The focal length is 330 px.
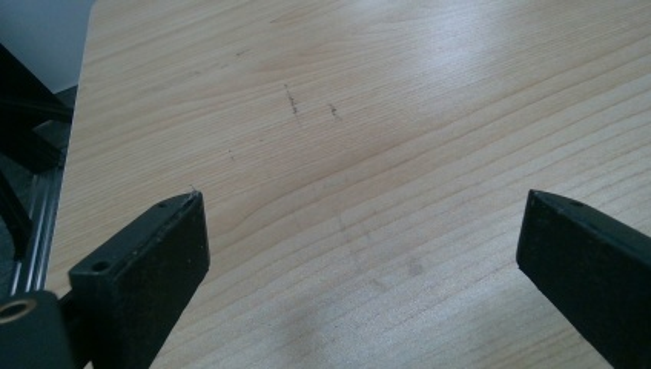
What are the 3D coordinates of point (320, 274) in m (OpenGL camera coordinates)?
(-0.002, -0.039, -0.144)

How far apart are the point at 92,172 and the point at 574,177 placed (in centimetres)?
26.1

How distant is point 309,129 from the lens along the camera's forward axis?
19.1 cm

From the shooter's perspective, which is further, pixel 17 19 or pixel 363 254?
pixel 17 19

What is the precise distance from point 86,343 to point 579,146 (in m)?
0.192

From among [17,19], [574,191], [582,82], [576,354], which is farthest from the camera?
[17,19]

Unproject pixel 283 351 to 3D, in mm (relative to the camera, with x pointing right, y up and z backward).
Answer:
(-17, -65, -129)

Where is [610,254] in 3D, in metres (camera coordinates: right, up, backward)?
(0.056, -0.014, -0.065)

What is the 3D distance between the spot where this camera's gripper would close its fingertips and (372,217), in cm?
4.3

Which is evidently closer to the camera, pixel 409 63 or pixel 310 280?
pixel 310 280

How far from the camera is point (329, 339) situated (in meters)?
0.129

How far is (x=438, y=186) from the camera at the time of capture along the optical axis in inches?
6.15

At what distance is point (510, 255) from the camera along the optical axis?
0.132m

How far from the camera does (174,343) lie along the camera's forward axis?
5.48 inches

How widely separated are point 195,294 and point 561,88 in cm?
20.9

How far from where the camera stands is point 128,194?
19.0 cm

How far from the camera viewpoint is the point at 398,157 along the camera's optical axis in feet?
0.556

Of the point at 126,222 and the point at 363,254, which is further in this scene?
the point at 126,222

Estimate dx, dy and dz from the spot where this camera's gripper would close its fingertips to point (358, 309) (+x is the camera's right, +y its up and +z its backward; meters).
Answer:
(0.003, -0.042, -0.019)

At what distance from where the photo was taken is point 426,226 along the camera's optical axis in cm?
14.7

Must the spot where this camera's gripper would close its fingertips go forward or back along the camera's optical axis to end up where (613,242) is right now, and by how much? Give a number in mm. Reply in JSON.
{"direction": "back", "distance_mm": 48}

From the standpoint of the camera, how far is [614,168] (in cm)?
14.4

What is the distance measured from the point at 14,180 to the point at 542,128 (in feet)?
5.104

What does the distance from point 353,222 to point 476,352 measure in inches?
2.73

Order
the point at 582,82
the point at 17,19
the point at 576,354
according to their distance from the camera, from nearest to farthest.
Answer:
1. the point at 576,354
2. the point at 582,82
3. the point at 17,19

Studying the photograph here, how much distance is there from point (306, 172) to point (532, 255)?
0.111 m

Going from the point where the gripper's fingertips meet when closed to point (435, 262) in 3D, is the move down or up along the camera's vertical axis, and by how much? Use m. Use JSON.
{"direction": "down", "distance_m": 0.024}
